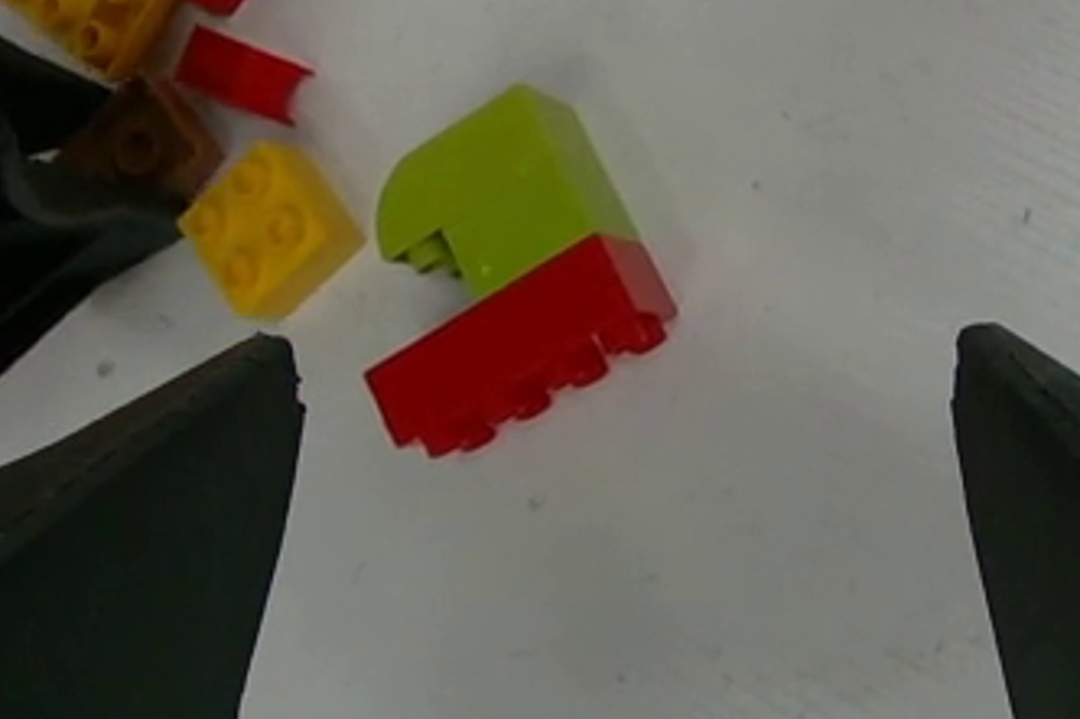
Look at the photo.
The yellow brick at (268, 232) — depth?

about 31.0 centimetres

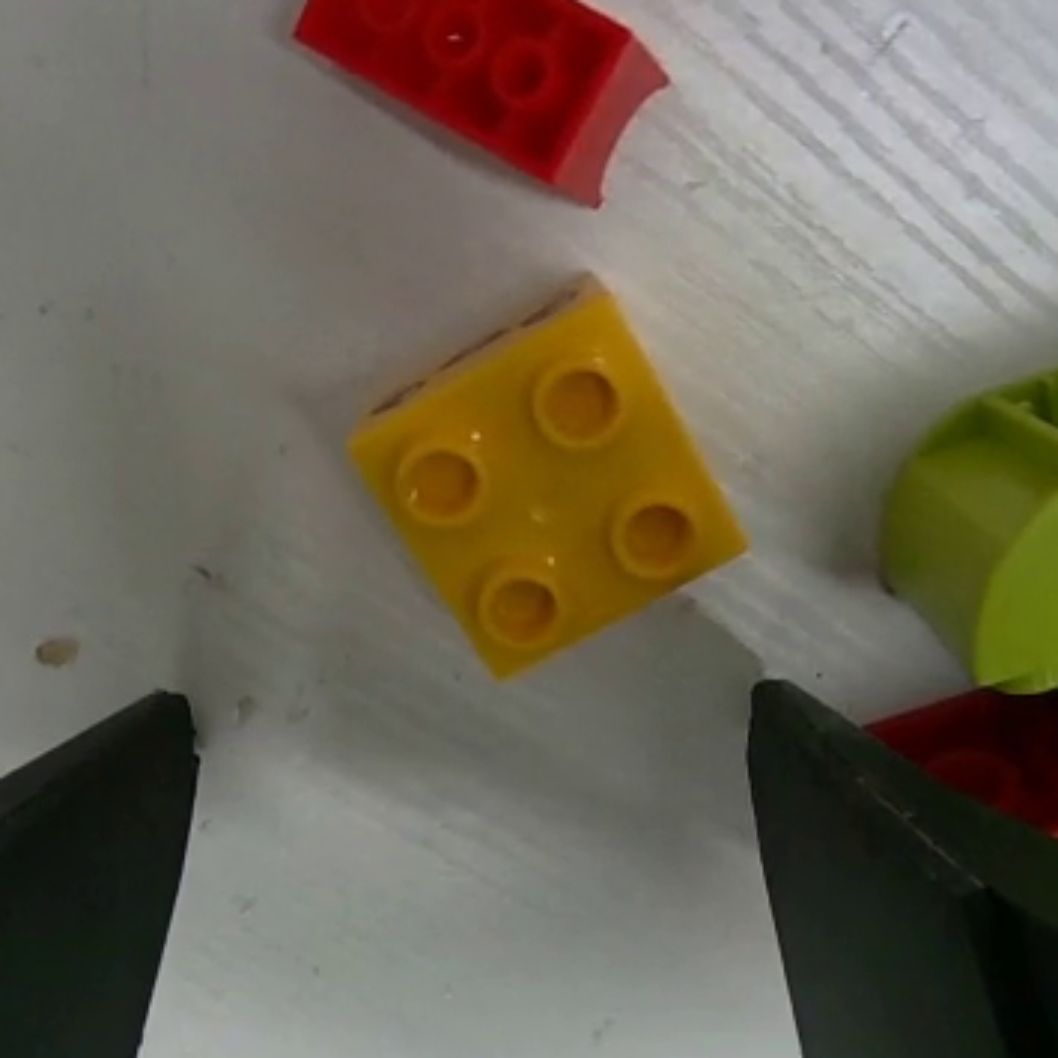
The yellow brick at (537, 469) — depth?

about 12.1 centimetres

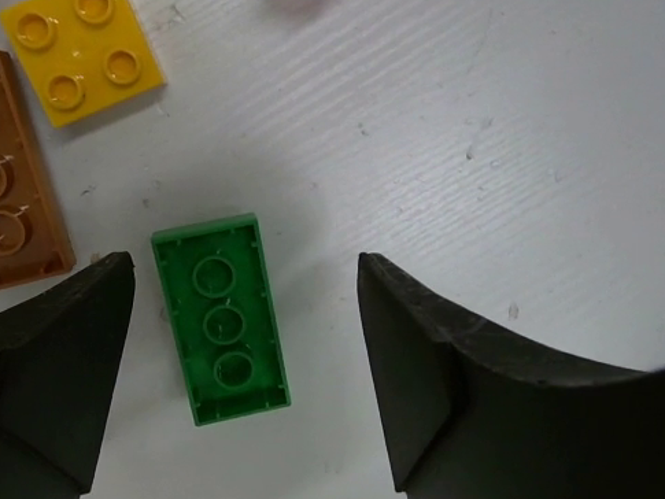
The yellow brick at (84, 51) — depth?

about 13.6 centimetres

